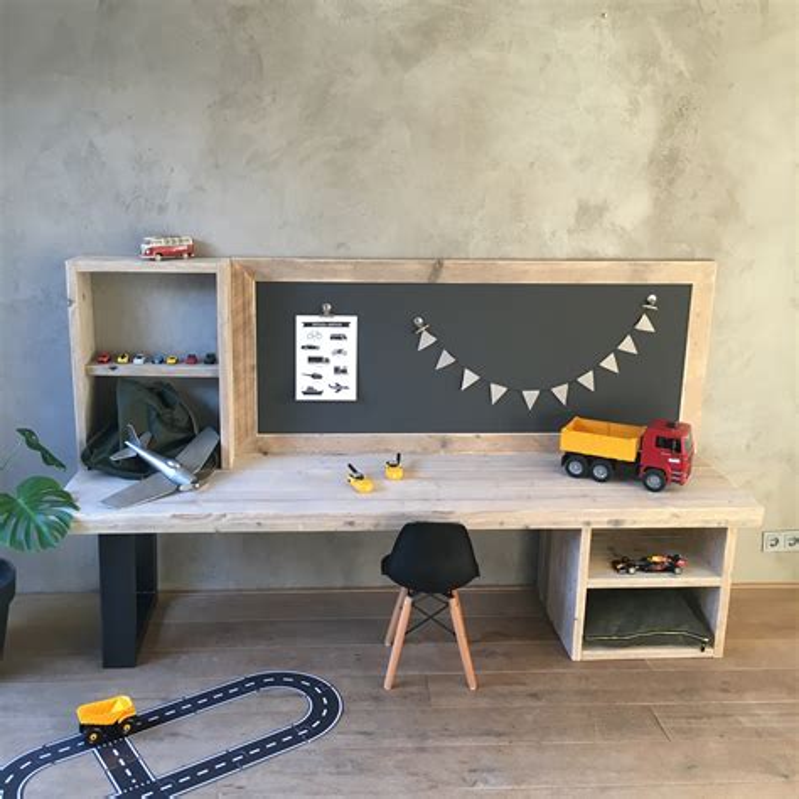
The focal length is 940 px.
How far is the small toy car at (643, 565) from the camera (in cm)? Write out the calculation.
Edge pixels: (610, 563), (686, 563)
Real size ≈ 24.2 cm
Size in pixels = 686 − 610 = 76 px
Distance from the camera = focal length × real size ÷ size in pixels = 940 × 24.2 ÷ 76 = 299.3 cm
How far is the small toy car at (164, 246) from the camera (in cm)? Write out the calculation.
Edge pixels: (139, 248), (195, 248)
Real size ≈ 17.4 cm
Size in pixels = 195 − 139 = 56 px
Distance from the camera = focal length × real size ÷ size in pixels = 940 × 17.4 ÷ 56 = 292.1 cm
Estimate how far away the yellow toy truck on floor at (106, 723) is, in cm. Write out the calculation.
Edge pixels: (78, 727), (136, 712)
Real size ≈ 16.1 cm
Size in pixels = √((136 − 78)² + (727 − 712)²) = 60 px
Distance from the camera = focal length × real size ÷ size in pixels = 940 × 16.1 ÷ 60 = 252.2 cm
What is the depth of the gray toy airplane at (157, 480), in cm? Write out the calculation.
Edge pixels: (107, 508), (216, 432)
Real size ≈ 40.4 cm
Size in pixels = √((216 − 107)² + (508 − 432)²) = 133 px
Distance from the camera = focal length × real size ÷ size in pixels = 940 × 40.4 ÷ 133 = 285.5 cm
